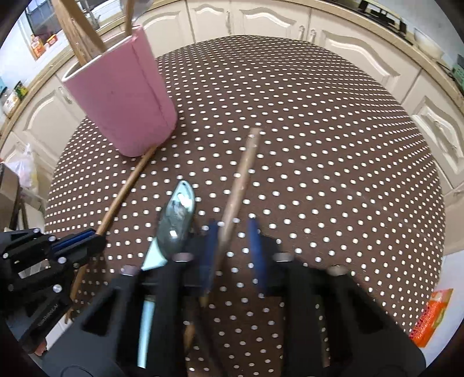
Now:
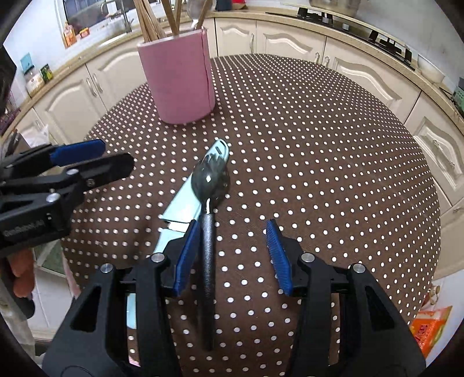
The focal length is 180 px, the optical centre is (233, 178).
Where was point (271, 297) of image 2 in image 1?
[255, 354]
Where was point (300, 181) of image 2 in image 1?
[287, 230]
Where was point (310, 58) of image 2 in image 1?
[293, 32]
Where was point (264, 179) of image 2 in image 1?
[242, 233]
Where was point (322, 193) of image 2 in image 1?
[313, 242]
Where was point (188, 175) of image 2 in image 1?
[154, 232]
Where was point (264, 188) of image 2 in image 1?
[242, 247]
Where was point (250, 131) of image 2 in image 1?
[221, 161]
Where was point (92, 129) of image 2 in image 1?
[59, 164]
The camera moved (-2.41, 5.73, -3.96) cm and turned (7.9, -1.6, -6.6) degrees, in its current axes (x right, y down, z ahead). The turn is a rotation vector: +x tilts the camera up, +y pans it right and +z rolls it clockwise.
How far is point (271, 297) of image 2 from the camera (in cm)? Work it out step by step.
Match in image 1: (255, 354)
Lens distortion: too large to triangulate
Estimated depth ≈ 10.3 cm
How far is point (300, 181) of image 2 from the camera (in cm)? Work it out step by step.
Match in image 1: (287, 230)
Lens distortion: small
With the camera's turn undone = (287, 230) rotated by (-7.9, 1.6, 6.6) degrees = (287, 265)
Shift in y = 265 - 181 = 84 px
Pixels from centre = 265 - 178 = 87 px
Depth = (focal length * move down - pixels from centre * move ahead) / shift = (180 * 5.73 - 87 * (-3.96)) / 84 = (1031.4 - (-344.52)) / 84 = 1375.92 / 84 = 16.4 cm
